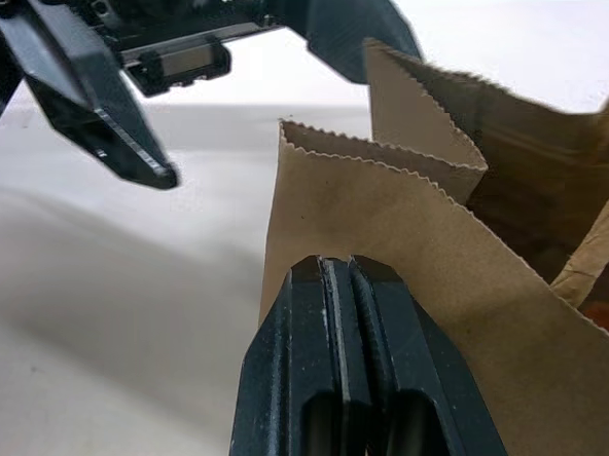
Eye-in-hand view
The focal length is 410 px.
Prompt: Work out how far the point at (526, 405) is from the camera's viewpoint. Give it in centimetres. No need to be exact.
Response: 8

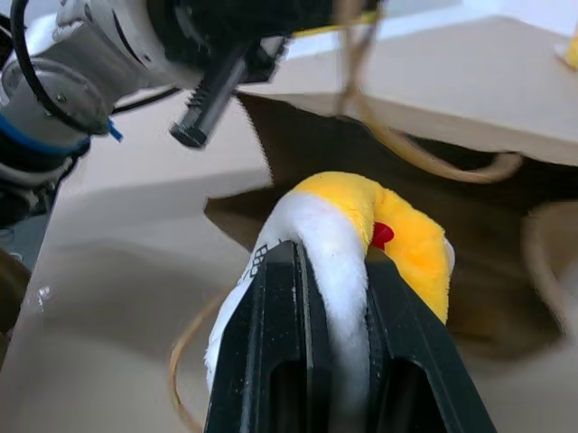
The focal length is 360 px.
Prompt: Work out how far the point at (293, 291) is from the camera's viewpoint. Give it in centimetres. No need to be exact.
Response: 7

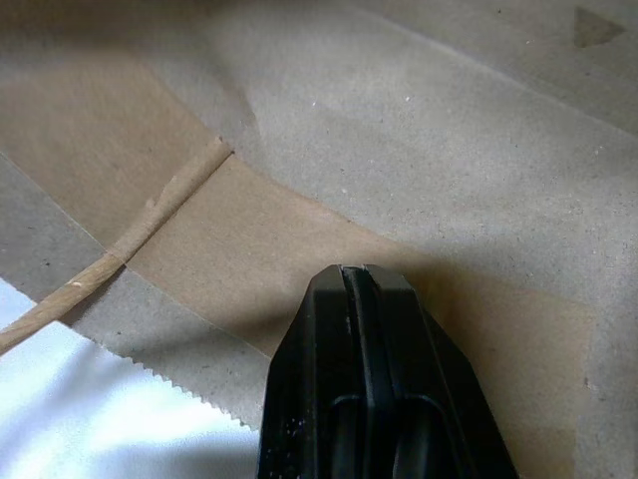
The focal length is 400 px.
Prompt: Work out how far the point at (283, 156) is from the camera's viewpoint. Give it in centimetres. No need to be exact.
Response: 12

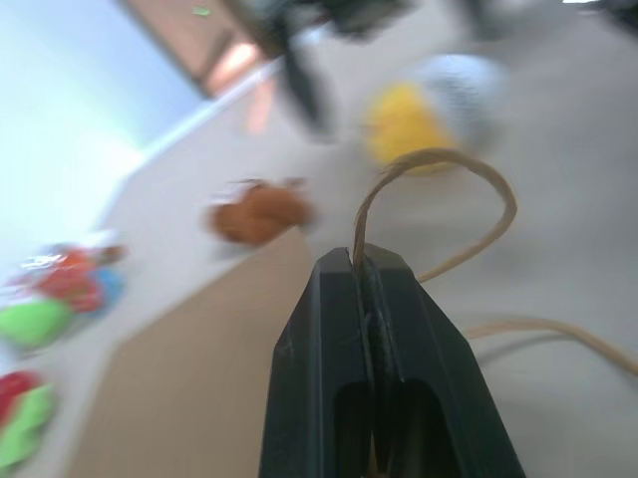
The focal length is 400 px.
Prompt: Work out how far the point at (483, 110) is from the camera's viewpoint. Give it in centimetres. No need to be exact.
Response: 25

